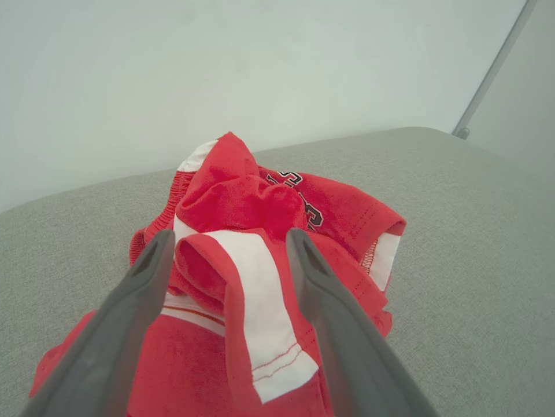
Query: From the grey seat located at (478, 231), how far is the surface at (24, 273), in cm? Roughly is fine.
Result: Close to 51 cm.
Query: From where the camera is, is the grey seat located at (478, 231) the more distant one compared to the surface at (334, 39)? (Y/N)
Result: N
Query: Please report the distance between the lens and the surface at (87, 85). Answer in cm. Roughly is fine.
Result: I'd say 35 cm.
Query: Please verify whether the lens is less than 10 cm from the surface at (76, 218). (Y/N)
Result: N
